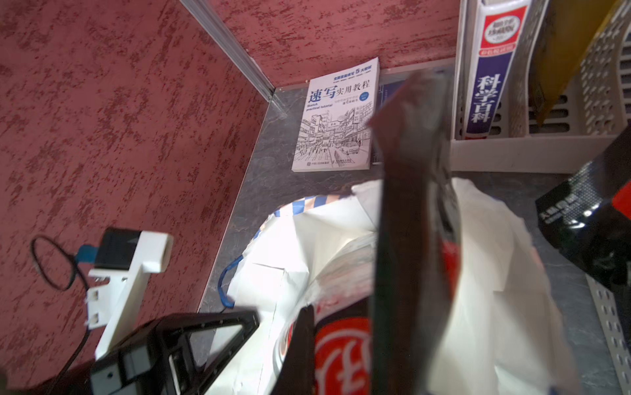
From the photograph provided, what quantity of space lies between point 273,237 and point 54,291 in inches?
17.74

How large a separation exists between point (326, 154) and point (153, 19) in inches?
17.40

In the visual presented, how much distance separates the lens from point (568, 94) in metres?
0.340

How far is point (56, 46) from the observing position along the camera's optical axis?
349 millimetres

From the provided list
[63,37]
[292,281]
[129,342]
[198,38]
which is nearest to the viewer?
[129,342]

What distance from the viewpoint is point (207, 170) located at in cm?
59.1

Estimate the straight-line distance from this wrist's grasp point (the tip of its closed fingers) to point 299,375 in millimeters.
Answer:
34

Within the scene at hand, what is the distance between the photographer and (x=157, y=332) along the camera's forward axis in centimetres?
16.5

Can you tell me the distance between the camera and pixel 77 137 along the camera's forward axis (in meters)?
0.378

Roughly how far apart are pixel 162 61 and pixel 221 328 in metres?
0.527

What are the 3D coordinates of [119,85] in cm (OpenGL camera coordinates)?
(-36.5, 19.0, -41.9)

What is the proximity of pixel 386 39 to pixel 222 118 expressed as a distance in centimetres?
45.0

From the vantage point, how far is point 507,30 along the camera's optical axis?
0.193 m

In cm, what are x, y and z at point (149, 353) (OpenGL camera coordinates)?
(-10.7, -9.9, -14.6)

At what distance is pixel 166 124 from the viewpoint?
1.621 feet

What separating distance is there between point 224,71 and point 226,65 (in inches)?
0.71

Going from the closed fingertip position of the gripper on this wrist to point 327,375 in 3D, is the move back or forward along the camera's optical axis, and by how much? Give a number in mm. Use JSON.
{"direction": "back", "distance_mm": 32}

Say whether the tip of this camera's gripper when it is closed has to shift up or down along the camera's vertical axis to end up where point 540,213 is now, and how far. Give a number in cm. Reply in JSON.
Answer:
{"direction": "up", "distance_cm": 3.6}

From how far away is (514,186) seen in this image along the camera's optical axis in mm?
339

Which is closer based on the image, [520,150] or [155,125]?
[520,150]

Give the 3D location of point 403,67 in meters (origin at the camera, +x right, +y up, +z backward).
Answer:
(0.216, 0.275, -0.519)

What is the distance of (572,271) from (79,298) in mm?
773

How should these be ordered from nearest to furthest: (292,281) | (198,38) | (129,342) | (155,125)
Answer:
(129,342) → (292,281) → (155,125) → (198,38)

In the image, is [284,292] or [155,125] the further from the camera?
[155,125]

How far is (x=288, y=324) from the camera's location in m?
0.194

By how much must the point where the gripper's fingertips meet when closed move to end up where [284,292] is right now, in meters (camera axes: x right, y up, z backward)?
(-0.027, -0.039, -0.120)

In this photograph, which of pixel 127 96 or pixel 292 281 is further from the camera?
pixel 127 96
